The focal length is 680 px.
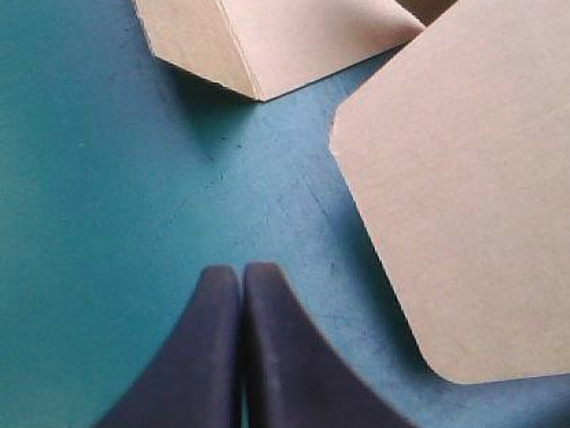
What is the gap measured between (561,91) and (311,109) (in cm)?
16.9

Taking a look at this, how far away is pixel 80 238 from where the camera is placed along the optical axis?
36.8cm

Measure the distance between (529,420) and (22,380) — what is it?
0.802 ft

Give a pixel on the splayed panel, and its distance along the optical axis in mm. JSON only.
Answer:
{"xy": [252, 6], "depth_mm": 399}

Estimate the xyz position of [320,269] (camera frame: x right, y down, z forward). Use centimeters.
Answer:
(1.8, 2.8, 35.7)

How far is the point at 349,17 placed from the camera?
0.393m

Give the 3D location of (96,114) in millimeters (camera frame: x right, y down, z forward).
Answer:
(-110, -57, 386)

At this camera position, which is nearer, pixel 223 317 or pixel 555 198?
pixel 223 317

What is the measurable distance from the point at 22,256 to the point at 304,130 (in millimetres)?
169

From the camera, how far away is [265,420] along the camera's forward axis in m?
0.078

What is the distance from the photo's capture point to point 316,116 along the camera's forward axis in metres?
0.379

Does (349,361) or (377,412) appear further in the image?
(349,361)

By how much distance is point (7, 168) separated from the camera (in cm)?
38.0

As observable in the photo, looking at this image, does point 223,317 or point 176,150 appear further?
point 176,150

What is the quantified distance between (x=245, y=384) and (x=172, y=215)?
26.8 cm

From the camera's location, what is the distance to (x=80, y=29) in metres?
0.401

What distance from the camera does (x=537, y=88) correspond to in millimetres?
234

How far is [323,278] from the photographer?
14.01 inches
